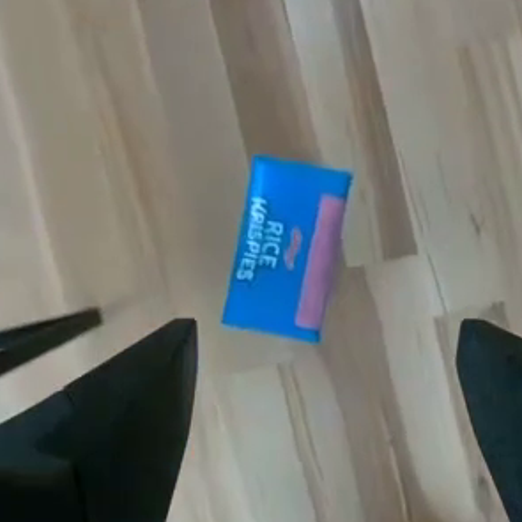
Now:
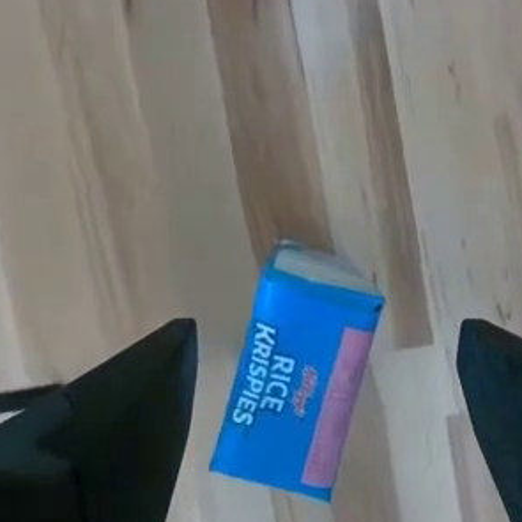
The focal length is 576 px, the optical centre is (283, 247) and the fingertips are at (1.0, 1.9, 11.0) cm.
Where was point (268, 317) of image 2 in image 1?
[260, 192]
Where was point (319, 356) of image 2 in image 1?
[303, 219]
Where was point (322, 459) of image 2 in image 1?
[311, 304]
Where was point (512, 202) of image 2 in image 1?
[477, 122]
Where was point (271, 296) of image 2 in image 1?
[262, 176]
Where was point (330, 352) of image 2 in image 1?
[312, 214]
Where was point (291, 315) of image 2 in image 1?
[278, 189]
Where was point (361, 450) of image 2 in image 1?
[358, 345]
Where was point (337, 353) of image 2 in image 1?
[317, 215]
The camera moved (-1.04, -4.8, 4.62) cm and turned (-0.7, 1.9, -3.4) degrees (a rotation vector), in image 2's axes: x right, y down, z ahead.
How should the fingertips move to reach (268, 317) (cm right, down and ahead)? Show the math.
Match in image 1: (260, 192)
Lens distortion: small
Corrected for the turn = (260, 192) rotated by (0.7, -1.9, 3.4) degrees = (244, 183)
Shift in y = 183 − 317 = -134 px
Pixels from centre = 183 − 247 = -64 px
Depth = (focal length × move down − pixels from centre × move ahead) / shift = (576 × (-4.8) − (-64) × 4.62) / (-134) = (-2764.8 − (-295.68)) / (-134) = -2469.12 / (-134) = 18.4 cm
Right of the camera = (x − centre x) × depth / focal length = (268 − 283) × 18.4 / 576 = -0.5 cm
Down from the camera = (y − centre y) × depth / focal length = (317 − 247) × 18.4 / 576 = 2.2 cm
Offset = (right, down, depth) − fingertips = (-0.5, 2.2, 18.4) − (1.0, 1.9, 11.0) = (-1.5, 0.3, 7.4) cm
Between the fingers? no
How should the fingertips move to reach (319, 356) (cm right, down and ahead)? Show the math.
Match in image 1: (303, 219)
Lens distortion: small
Corrected for the turn = (303, 219) rotated by (0.7, -1.9, 3.4) degrees = (286, 213)
Shift in y = 213 − 356 = -143 px
Pixels from centre = 213 − 247 = -34 px
Depth = (focal length × move down − pixels from centre × move ahead) / shift = (576 × (-4.8) − (-34) × 4.62) / (-143) = (-2764.8 − (-157.08)) / (-143) = -2607.72 / (-143) = 18.2 cm
Right of the camera = (x − centre x) × depth / focal length = (319 − 283) × 18.2 / 576 = 1.1 cm
Down from the camera = (y − centre y) × depth / focal length = (356 − 247) × 18.2 / 576 = 3.4 cm
Offset = (right, down, depth) − fingertips = (1.1, 3.4, 18.2) − (1.0, 1.9, 11.0) = (0.1, 1.5, 7.2) cm
Between the fingers? no
